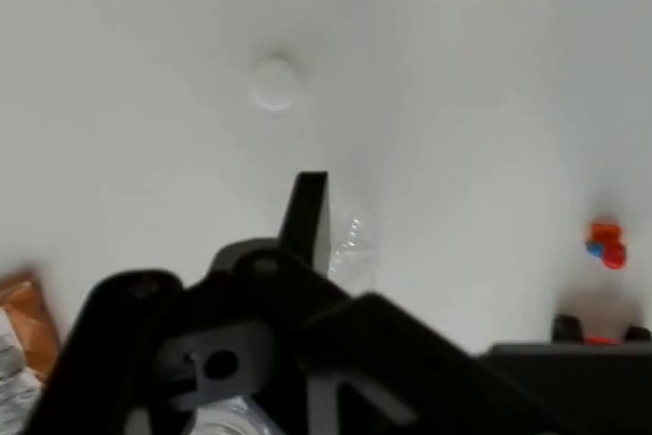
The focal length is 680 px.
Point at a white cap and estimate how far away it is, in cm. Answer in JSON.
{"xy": [274, 84], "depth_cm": 39.3}
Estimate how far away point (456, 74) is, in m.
0.380
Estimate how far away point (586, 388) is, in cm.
8.9
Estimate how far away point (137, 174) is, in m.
0.414
